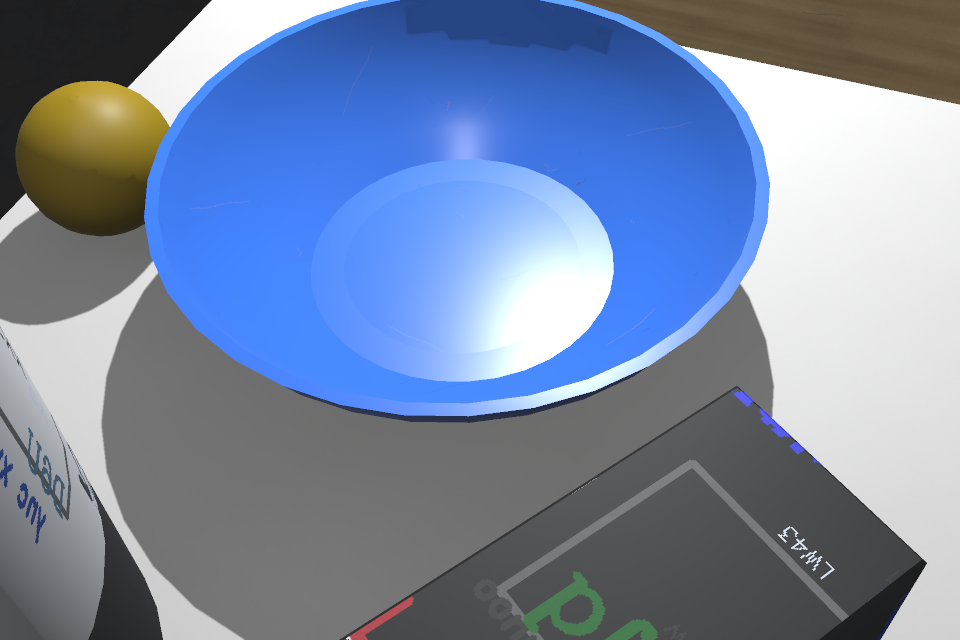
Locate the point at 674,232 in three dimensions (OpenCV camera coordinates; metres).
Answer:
(0.048, -0.021, 0.265)

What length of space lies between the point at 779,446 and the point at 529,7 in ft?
0.497

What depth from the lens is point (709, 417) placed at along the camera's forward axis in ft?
0.652

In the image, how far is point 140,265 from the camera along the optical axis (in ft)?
0.931

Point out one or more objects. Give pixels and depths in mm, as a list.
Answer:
- bowl (457, 205): 289 mm

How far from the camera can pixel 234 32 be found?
35.0 cm

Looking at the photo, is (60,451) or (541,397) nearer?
(60,451)

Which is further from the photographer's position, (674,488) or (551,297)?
(551,297)

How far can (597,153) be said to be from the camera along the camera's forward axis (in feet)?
0.953

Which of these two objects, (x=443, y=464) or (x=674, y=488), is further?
(x=443, y=464)

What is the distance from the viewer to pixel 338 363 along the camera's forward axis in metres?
0.250

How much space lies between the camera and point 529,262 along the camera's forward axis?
275 mm

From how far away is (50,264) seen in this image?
285 millimetres

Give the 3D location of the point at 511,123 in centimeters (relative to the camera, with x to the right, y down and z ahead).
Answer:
(0.9, -5.4, 30.0)

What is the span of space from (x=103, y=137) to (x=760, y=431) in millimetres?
170

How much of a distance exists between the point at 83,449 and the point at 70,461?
7.3 cm

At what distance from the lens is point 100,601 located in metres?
0.180
